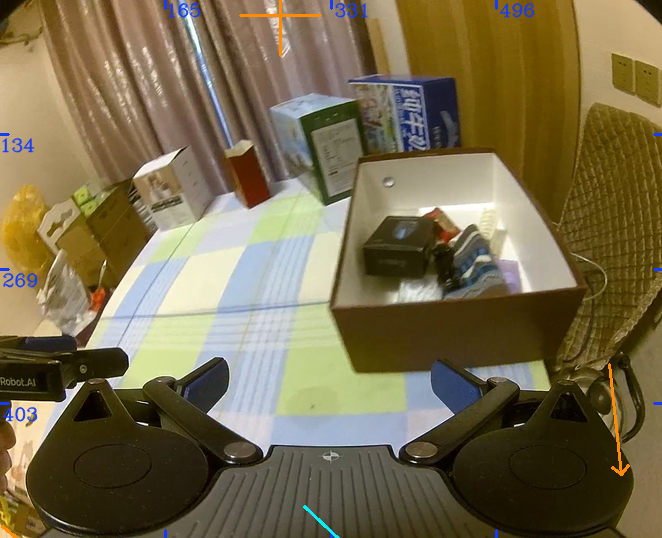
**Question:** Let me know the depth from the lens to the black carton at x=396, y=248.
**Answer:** Estimated at 36.9 cm.

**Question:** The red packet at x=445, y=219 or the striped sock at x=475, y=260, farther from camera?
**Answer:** The red packet lies farther out.

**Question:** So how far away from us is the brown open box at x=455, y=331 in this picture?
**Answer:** Around 26.6 cm.

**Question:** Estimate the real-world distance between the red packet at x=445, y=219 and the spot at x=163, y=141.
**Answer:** I get 160.8 cm.

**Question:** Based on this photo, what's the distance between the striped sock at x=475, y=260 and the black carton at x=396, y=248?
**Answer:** About 9.9 cm, straight-line.

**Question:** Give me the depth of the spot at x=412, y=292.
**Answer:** It's about 38.3 cm away.

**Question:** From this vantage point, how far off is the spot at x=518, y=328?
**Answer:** Depth: 25.3 cm.

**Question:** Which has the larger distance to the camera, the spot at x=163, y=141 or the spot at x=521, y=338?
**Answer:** The spot at x=163, y=141.

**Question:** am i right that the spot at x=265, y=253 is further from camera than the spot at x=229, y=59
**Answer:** Nope

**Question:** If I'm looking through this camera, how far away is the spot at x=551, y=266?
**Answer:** It's roughly 28.4 cm from the lens.

